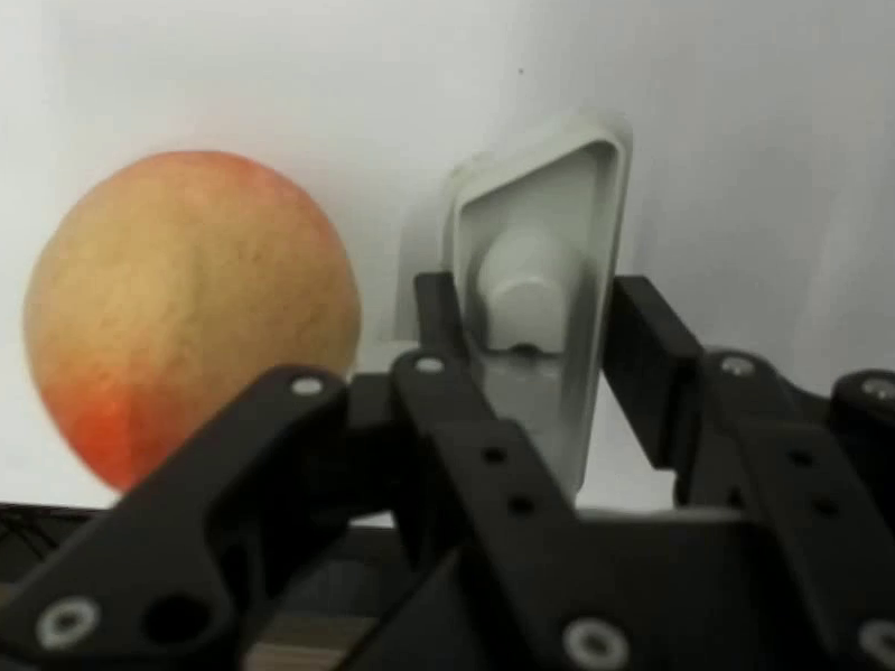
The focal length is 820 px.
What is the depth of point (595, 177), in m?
0.16
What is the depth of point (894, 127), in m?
0.19
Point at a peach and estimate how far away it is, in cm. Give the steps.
Pixel: (189, 286)
Edges: (32, 377), (328, 220)
Apparent size = √((328 − 32)² + (377 − 220)²) = 335 px
Real size ≈ 6.9 cm
Depth = focal length × real size / apparent size = 820 × 6.9 / 335 = 16.9 cm
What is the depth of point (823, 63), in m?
0.18
